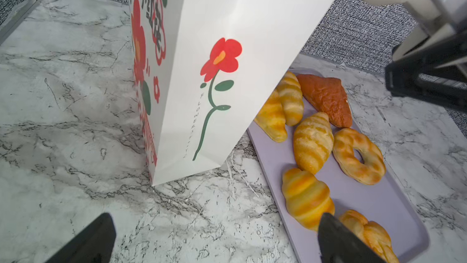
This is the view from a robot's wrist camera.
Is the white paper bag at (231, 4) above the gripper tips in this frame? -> Yes
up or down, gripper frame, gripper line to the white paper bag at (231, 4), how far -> 3.3 inches up
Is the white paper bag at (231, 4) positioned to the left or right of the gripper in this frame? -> Right
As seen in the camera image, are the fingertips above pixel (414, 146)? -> No
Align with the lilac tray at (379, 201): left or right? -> Right
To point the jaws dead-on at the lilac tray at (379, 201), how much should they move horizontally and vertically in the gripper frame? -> 12.1 inches right / 9.0 inches down
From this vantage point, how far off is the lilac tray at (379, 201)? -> About 15.0 inches
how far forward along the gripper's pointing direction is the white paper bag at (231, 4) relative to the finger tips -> About 2.5 inches
